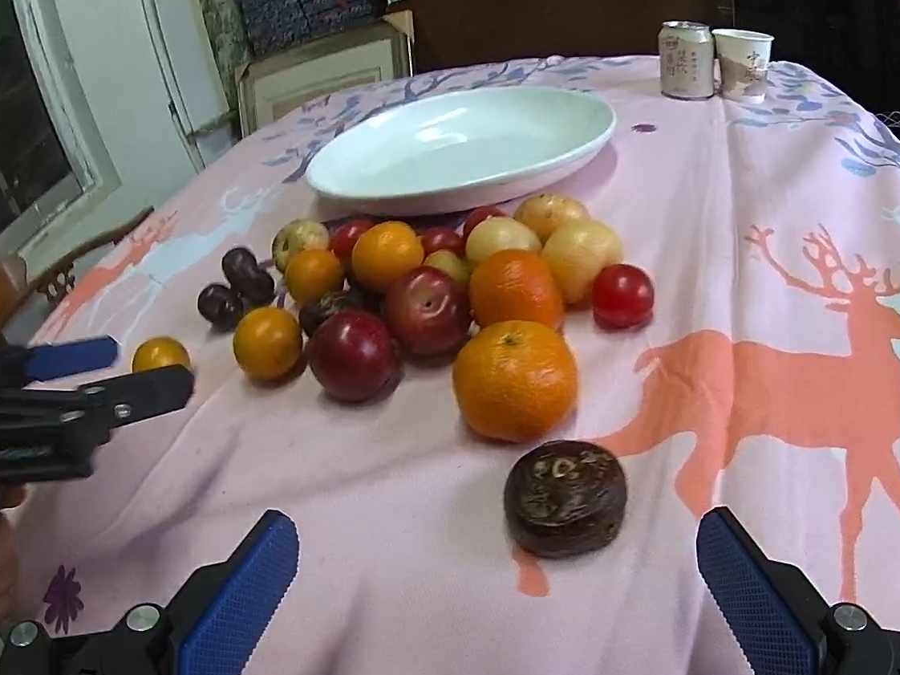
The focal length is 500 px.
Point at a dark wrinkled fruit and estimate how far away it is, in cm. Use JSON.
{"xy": [565, 498], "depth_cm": 14.7}
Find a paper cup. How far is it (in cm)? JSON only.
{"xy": [743, 64], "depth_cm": 42.2}
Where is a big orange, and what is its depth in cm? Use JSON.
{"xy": [516, 378], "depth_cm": 17.0}
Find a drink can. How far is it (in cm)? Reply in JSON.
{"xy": [686, 60], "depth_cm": 43.9}
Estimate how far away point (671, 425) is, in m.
0.181
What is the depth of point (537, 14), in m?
1.033
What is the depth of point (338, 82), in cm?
122.0
